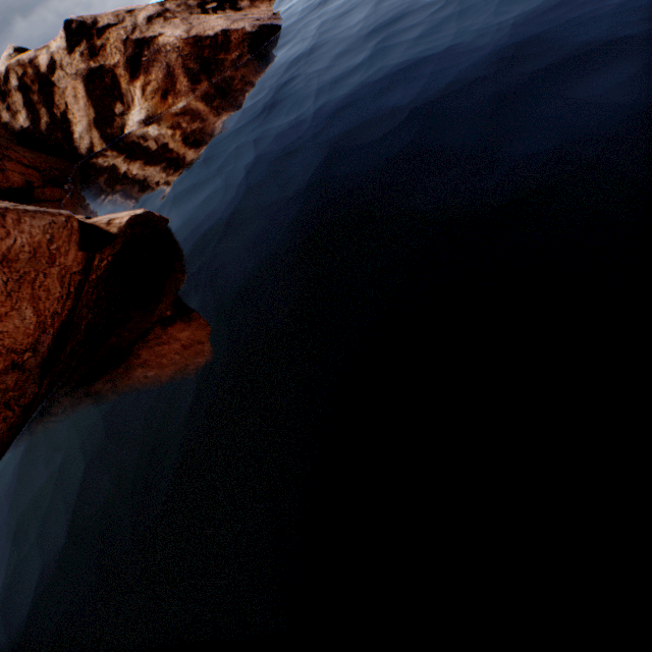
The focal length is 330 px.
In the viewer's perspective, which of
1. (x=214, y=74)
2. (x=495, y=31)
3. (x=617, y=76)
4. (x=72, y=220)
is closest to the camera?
(x=617, y=76)

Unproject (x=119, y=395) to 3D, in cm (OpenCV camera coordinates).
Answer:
(-825, 279, 1303)

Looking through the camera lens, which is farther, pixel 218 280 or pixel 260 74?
pixel 260 74

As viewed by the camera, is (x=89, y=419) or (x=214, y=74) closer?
(x=89, y=419)

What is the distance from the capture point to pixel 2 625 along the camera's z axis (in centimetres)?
959

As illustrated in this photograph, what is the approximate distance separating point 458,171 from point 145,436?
14.5 metres

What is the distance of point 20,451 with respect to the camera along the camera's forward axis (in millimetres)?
13703

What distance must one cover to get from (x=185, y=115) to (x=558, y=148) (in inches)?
1318

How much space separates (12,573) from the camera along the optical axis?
10.5 m

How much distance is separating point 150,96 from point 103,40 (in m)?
6.63

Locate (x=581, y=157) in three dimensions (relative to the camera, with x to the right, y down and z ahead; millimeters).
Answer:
(7712, -5095, 9852)

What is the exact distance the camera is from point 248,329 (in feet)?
39.2

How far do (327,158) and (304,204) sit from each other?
326 cm

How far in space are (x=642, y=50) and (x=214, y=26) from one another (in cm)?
3728

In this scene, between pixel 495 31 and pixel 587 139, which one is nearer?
pixel 587 139

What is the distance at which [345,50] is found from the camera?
2308 cm

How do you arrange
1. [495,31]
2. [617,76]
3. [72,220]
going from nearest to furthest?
[617,76] < [72,220] < [495,31]

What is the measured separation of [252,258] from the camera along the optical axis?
14281mm

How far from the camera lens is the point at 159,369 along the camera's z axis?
12891 mm

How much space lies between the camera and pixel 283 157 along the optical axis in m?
18.2

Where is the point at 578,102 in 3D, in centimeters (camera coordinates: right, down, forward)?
(863, -765, 1116)

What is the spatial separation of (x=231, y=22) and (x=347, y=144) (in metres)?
29.9

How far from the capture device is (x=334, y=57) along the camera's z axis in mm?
23266
